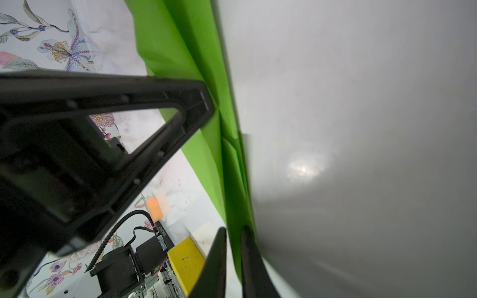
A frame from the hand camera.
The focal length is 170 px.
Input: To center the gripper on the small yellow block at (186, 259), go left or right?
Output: Left
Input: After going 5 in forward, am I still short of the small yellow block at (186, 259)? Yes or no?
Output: No
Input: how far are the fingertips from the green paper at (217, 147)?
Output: About 5.0 cm
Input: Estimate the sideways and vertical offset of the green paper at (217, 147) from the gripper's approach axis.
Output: Left 0.6 cm, up 4.9 cm
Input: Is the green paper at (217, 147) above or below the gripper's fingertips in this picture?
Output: Above
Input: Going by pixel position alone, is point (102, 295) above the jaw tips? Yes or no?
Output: No
